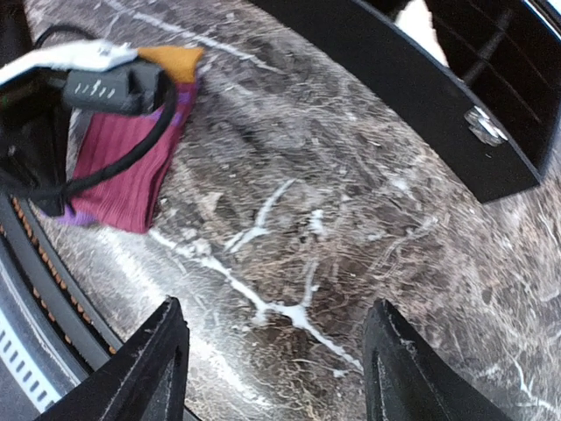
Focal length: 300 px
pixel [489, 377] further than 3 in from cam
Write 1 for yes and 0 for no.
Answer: 1
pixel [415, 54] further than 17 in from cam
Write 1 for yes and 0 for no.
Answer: 0
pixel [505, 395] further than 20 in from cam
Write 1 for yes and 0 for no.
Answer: 0
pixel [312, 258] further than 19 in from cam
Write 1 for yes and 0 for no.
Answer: 0
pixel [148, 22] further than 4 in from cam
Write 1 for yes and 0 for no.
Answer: 1
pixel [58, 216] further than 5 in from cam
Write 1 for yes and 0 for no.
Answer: 1
